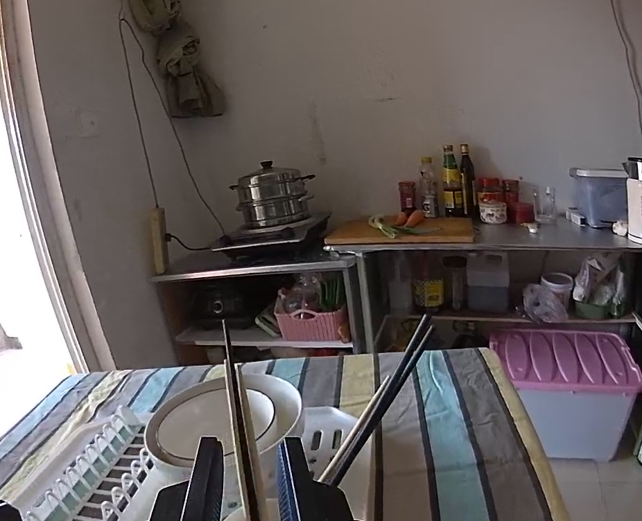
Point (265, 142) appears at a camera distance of one hundred seventy-one centimetres.
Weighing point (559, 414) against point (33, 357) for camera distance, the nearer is point (559, 414).
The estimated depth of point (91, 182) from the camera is one hundred twenty-two centimetres.
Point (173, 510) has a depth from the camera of eight centimetres.
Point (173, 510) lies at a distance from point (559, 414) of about one hundred thirty-four centimetres.
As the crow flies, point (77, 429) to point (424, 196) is one hundred thirty-seven centimetres.
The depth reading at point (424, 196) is one hundred fifty-five centimetres.
